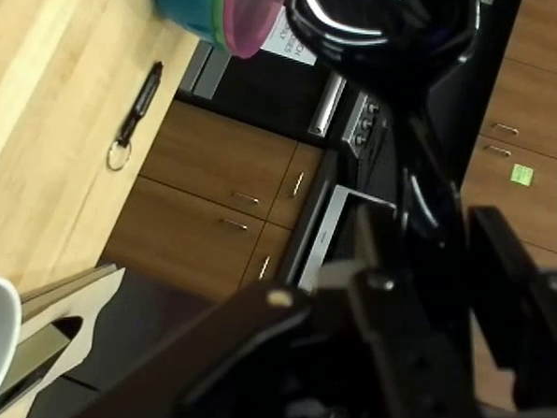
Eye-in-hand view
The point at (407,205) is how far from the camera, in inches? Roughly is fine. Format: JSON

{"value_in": 6}

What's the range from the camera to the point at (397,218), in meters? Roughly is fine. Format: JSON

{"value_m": 0.16}

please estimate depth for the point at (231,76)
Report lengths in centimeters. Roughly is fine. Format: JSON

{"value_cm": 276}

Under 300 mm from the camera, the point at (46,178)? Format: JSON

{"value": false}

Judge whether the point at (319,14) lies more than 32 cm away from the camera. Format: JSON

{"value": false}

